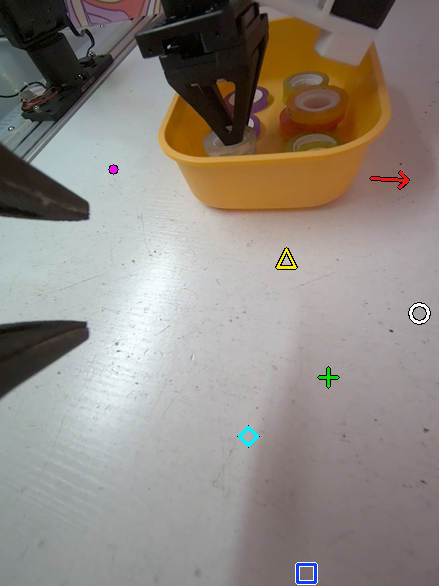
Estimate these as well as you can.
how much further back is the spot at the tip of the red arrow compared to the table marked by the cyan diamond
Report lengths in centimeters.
6.2 centimeters
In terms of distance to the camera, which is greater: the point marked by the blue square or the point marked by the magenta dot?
the point marked by the magenta dot
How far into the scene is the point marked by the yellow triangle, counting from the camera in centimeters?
20.9 centimeters
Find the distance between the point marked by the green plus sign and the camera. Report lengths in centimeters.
16.6 centimeters
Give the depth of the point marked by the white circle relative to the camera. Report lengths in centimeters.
17.3 centimeters
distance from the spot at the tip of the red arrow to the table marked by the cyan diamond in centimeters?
24.2 centimeters
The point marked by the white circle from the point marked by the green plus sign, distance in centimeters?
7.3 centimeters
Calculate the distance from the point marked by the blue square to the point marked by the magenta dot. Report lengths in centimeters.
37.3 centimeters
